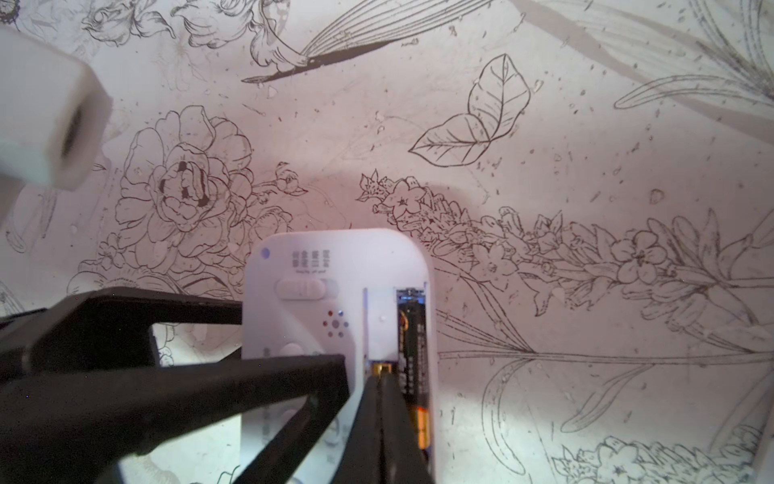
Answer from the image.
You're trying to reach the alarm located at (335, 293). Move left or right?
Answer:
left
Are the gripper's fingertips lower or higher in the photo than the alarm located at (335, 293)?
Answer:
lower
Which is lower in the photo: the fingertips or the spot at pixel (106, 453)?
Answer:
the spot at pixel (106, 453)
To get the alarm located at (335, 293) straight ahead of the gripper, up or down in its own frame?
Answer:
up
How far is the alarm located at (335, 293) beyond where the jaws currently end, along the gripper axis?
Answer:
0.8in
